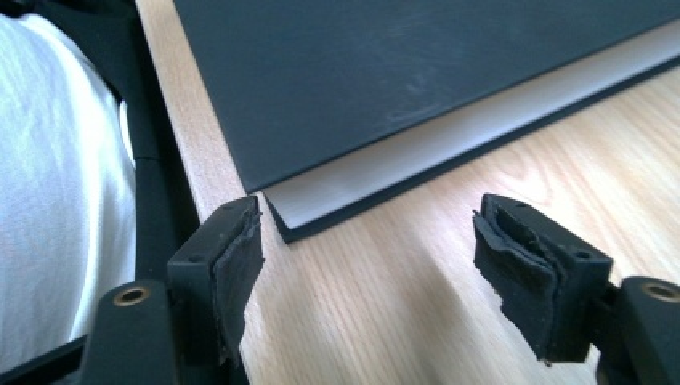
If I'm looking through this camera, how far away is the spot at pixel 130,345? 5.0cm.
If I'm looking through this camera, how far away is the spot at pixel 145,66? 19.8cm.
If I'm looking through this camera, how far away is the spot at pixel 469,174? 13.3cm.
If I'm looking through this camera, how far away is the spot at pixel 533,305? 7.1cm.
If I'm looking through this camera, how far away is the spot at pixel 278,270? 11.9cm.
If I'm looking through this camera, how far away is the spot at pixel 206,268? 6.2cm.
